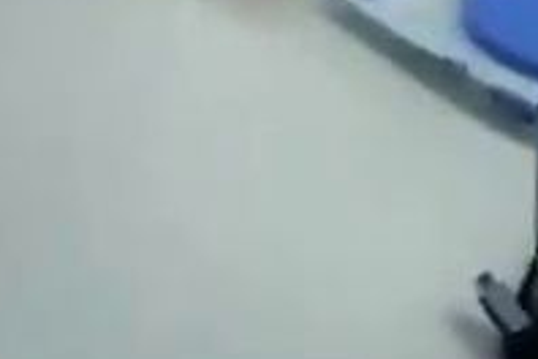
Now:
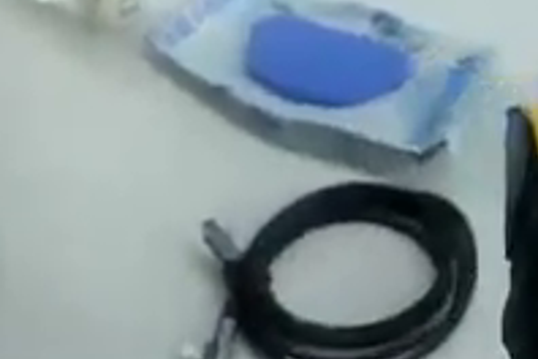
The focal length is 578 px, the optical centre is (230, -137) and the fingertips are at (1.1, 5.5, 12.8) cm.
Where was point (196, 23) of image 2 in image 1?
out of view
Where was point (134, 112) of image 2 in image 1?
[321, 84]
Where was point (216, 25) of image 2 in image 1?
out of view
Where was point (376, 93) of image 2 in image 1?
out of view
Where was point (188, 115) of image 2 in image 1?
[392, 92]
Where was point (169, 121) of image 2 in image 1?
[369, 98]
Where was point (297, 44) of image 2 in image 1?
[527, 2]
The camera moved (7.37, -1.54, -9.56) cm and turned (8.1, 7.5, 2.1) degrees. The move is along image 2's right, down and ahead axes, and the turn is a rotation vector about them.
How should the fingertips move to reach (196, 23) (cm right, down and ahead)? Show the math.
In image 1: out of view, so can't triangulate
Depth: about 38.4 cm
Right of the camera: about -2.3 cm
Down from the camera: about 10.9 cm
Offset = (right, down, depth) - fingertips = (-2.3, 10.9, 38.4) - (1.1, 5.5, 12.8) = (-3.4, 5.4, 25.6) cm
Between the fingers? no
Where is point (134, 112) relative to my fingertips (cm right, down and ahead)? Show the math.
In image 1: (321, 84)
Lens distortion: too large to triangulate
Depth: about 31.6 cm
Right of the camera: about -5.7 cm
Down from the camera: about 14.7 cm
Offset = (right, down, depth) - fingertips = (-5.7, 14.7, 31.6) - (1.1, 5.5, 12.8) = (-6.8, 9.2, 18.8) cm
Between the fingers? no
